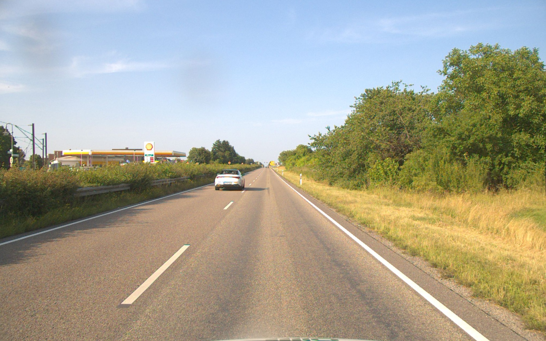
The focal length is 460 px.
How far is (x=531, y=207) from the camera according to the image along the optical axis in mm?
20184

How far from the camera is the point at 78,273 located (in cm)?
677

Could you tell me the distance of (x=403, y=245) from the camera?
9.38 m

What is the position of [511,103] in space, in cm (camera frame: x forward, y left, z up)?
(3176, -1620, 428)

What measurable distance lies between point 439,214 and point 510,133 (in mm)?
18566

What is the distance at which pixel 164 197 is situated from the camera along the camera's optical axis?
76.4 feet

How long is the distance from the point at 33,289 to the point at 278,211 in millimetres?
11146

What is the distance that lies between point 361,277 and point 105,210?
461 inches

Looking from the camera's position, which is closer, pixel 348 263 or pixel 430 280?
pixel 430 280

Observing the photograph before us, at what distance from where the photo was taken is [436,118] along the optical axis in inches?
1484

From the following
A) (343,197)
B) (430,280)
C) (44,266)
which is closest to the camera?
(430,280)

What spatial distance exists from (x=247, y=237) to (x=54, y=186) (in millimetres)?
6562

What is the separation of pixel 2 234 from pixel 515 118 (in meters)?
37.0

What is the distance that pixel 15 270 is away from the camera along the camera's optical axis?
22.6 ft

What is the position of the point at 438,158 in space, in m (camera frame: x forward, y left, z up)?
(28.34, -9.94, 0.52)

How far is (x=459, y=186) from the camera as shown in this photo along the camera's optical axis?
26.7m

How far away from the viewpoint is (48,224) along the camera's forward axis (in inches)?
460

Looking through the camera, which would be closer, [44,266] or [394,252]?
[44,266]

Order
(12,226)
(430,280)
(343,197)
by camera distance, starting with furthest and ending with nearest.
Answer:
(343,197) → (12,226) → (430,280)

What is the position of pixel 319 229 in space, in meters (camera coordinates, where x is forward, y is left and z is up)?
(11.59, -1.06, -1.48)

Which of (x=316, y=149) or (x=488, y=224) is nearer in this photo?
(x=488, y=224)

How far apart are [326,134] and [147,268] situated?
145 ft

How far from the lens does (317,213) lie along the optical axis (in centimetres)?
1590
